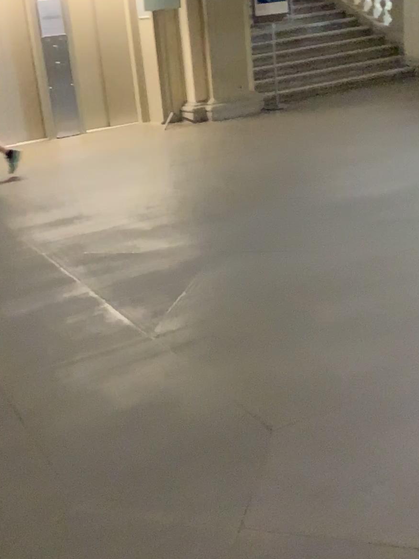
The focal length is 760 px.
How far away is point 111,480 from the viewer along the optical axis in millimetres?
2531

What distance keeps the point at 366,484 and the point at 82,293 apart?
2160 mm

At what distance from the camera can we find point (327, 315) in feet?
11.8

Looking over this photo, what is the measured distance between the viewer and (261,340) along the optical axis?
342cm

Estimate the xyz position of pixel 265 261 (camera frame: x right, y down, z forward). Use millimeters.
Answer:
(315, -106, 4343)

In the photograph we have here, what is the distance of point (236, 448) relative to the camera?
105 inches

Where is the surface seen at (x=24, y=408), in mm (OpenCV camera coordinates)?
(-730, 509, 3027)

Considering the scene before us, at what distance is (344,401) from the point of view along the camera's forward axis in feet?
9.45

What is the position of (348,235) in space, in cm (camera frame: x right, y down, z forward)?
(83, -26, 460)

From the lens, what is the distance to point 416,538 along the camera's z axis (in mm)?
2176

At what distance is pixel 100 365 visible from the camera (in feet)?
10.9

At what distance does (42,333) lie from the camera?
3.70 metres

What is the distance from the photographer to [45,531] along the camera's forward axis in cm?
232
